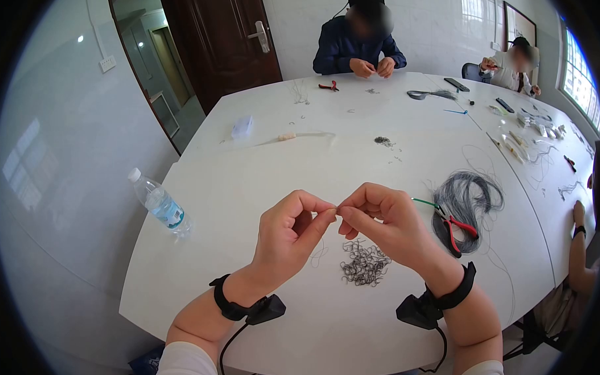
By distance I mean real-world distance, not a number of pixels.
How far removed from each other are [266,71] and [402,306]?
5.775 ft

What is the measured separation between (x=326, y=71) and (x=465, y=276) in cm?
103.6

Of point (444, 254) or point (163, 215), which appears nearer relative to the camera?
point (444, 254)

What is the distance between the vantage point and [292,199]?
212 mm

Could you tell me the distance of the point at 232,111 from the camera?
82.5 cm

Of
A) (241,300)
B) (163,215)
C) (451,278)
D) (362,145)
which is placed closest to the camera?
(451,278)

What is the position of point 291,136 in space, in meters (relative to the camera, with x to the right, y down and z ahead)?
(-0.027, -0.158, 0.616)

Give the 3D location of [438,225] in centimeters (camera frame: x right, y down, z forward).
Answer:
(28.1, 7.8, 33.6)

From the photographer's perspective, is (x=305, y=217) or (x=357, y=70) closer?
(x=305, y=217)

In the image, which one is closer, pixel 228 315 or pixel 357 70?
pixel 228 315

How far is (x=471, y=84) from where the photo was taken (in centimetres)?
72.9

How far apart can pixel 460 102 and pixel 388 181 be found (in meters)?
0.644

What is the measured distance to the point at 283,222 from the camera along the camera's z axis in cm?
20.3

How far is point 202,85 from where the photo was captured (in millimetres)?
1504

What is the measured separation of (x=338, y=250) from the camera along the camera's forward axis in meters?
0.362

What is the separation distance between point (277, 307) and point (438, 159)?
1.664 feet

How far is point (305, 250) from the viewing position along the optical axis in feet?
0.695

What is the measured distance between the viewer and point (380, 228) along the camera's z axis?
7.29 inches

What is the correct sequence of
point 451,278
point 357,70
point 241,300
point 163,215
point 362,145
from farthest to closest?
1. point 357,70
2. point 362,145
3. point 163,215
4. point 241,300
5. point 451,278

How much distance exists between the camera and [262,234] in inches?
8.28

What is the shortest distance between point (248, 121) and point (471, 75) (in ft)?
6.024

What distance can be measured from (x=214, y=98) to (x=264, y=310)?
71.33 inches

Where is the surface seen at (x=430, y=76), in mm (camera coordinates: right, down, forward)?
(714, -604, 809)
